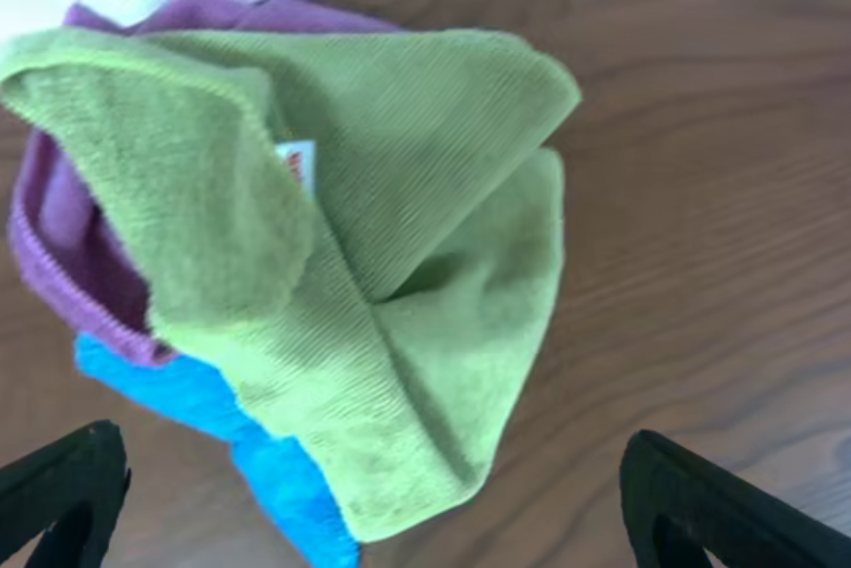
| sensor-to-cloth at (361, 297) distance | 172 millimetres. |
| the cloth at (361, 297) lateral offset from the jaws | Left 3 millimetres. |
